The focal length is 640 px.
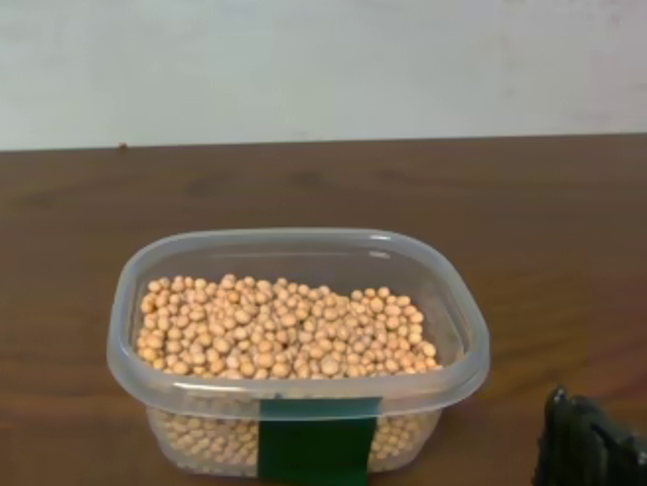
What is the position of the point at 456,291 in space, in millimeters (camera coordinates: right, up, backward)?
(58, -22, -303)

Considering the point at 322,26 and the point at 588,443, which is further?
the point at 322,26

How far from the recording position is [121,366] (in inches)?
9.67

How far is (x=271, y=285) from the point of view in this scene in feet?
1.073

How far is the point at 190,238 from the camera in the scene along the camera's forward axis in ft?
1.070

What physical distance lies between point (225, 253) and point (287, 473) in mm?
111

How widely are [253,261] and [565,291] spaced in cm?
21.9

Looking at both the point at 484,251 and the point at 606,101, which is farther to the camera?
the point at 606,101

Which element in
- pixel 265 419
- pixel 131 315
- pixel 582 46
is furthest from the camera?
pixel 582 46

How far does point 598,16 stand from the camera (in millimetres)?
626

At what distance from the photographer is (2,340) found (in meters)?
0.353

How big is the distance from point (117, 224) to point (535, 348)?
11.78 inches

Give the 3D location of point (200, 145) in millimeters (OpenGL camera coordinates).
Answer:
(-120, 95, -612)

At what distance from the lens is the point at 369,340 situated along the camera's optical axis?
0.312 metres

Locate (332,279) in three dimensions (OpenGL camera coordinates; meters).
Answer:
(0.003, -0.019, -0.344)

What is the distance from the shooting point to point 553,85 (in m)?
0.653

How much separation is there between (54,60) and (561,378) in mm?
468

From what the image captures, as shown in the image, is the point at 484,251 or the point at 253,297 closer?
the point at 253,297

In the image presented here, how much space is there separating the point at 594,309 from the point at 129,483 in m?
0.300

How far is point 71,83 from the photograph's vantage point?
1.825ft

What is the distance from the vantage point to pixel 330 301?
330mm

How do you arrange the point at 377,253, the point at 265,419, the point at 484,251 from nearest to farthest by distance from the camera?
the point at 265,419
the point at 377,253
the point at 484,251

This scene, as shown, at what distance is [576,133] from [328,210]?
0.304 metres
